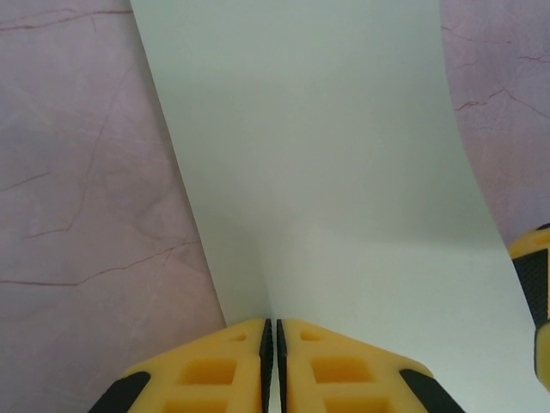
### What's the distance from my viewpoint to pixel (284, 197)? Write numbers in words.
Nine centimetres.

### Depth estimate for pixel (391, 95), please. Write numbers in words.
Ten centimetres.

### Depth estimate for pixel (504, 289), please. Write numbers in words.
Fifteen centimetres.

